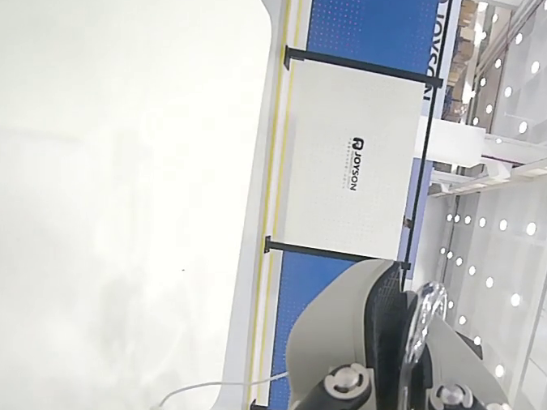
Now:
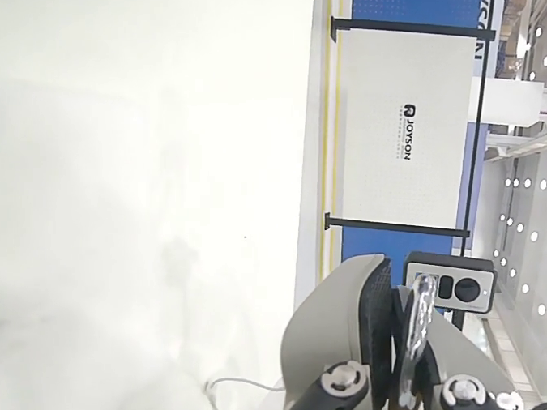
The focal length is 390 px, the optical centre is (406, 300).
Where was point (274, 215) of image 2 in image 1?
[219, 245]
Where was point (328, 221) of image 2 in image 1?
[268, 244]
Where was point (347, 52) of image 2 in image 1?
[299, 81]
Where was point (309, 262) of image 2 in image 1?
[246, 285]
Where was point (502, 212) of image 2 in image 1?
[442, 245]
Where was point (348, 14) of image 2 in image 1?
[302, 45]
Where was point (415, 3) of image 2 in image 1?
[370, 44]
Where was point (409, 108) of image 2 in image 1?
[358, 141]
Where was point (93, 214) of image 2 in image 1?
[40, 245]
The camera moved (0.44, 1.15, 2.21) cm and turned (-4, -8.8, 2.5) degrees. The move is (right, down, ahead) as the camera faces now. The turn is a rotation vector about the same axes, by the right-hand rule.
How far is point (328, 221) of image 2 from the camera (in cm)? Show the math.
Same point in image 1: (268, 244)
Lens distortion: small
With the camera's turn undone = (268, 244) rotated by (4, 8.8, -2.5) degrees = (328, 223)
Shift in y = 223 - 221 = 2 px, too small to triangulate
Depth by eye ≈ 299.6 cm
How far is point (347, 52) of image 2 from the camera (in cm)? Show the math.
Same point in image 1: (299, 81)
Lens distortion: too large to triangulate
Depth by eye ≈ 260.7 cm
